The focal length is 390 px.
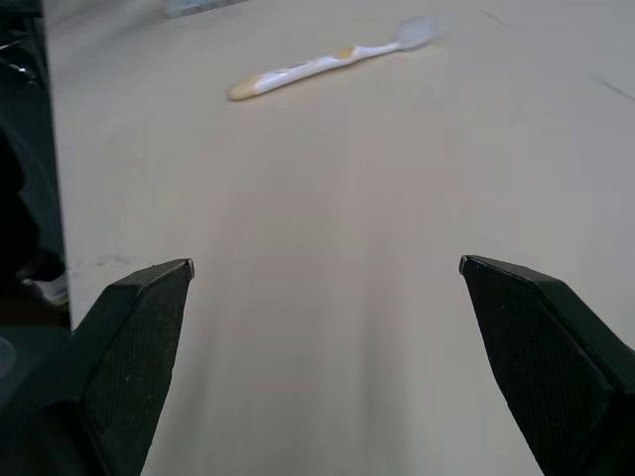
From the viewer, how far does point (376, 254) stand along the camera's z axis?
0.21 meters

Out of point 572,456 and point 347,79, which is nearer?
point 572,456

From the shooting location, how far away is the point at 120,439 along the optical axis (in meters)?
0.06

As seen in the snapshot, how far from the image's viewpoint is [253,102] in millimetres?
307

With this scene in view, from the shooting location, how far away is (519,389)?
77 millimetres

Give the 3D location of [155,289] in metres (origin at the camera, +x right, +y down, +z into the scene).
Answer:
(-0.033, 0.011, 0.081)

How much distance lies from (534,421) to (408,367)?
0.10 metres

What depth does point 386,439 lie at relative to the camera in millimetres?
149

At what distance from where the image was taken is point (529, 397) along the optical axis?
74 mm

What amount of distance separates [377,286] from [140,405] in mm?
140

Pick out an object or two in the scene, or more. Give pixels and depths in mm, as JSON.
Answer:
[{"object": "toothbrush", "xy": [322, 66], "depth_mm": 311}]

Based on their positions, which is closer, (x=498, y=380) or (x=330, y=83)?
(x=498, y=380)

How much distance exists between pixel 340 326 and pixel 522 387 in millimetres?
111

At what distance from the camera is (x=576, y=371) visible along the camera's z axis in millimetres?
62

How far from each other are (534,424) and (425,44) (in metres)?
0.32

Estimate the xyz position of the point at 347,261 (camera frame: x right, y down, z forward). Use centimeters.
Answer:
(1.9, 1.2, 20.6)

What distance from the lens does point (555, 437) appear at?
0.219 feet

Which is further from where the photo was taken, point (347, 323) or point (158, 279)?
point (347, 323)
